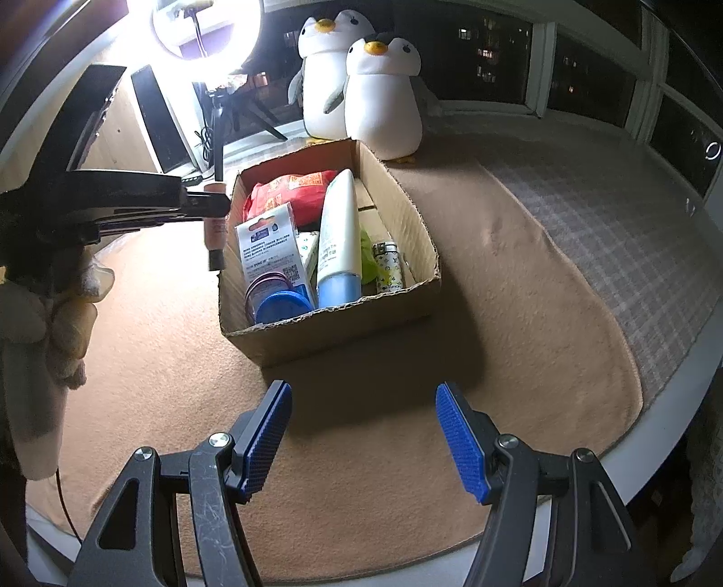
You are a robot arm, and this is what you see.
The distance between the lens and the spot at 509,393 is 7.9 inches.
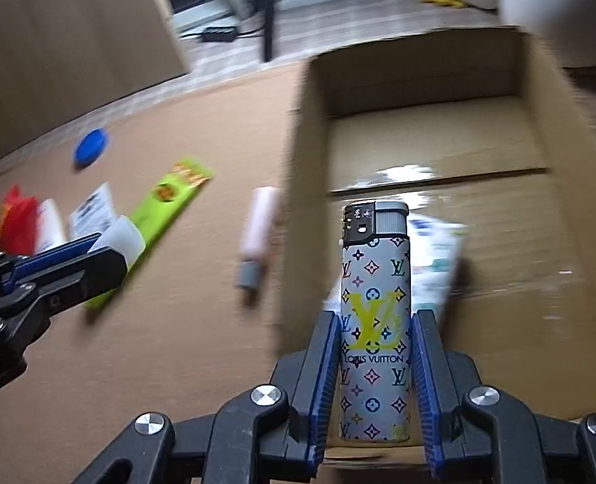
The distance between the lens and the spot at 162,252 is 12.1 inches.
